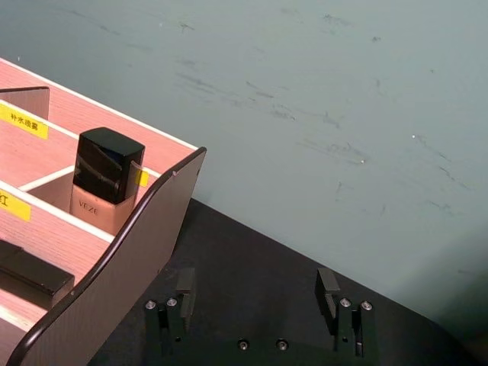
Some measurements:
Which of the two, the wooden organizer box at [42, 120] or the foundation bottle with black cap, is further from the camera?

The more distant is the wooden organizer box.

